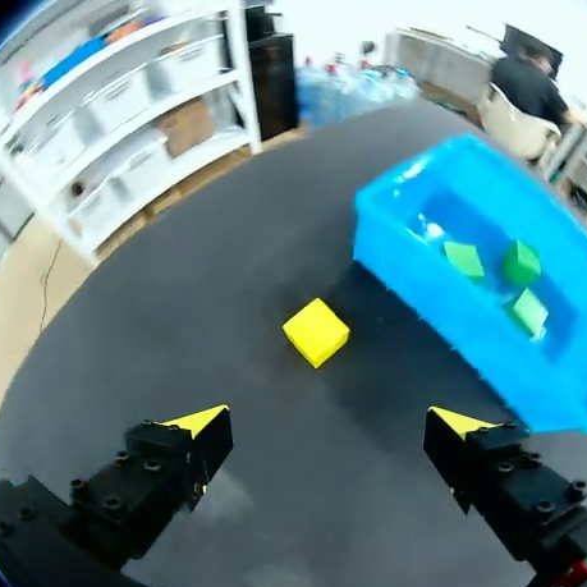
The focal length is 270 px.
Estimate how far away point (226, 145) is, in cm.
117.5
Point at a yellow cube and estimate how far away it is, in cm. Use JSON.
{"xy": [315, 333], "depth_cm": 16.7}
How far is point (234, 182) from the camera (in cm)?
26.2
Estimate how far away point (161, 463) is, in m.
0.06
